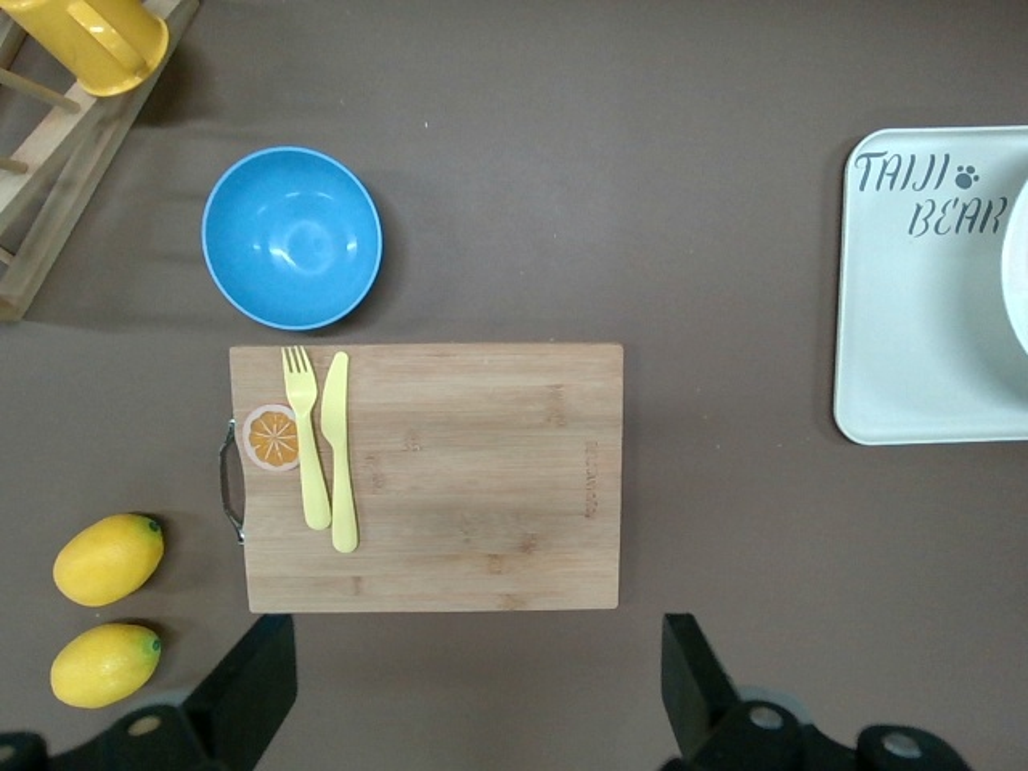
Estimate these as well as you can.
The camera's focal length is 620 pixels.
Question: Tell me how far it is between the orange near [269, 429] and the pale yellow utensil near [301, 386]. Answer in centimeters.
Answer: 4.8 centimetres.

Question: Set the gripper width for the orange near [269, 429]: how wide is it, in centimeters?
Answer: 4.7 centimetres.

